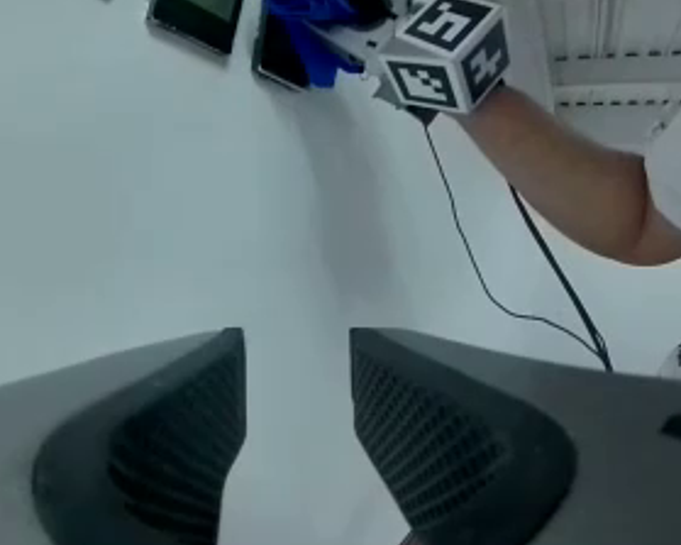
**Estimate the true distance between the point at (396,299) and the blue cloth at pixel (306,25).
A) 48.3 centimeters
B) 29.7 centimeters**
A

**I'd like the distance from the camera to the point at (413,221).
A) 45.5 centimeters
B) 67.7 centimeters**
B

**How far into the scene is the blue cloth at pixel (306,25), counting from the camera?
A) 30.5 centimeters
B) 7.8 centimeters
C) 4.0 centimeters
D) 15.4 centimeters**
A

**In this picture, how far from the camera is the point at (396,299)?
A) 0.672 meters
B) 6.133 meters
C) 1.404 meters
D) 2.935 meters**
A

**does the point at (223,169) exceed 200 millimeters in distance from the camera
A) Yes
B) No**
A

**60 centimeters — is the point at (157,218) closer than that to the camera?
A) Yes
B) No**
A

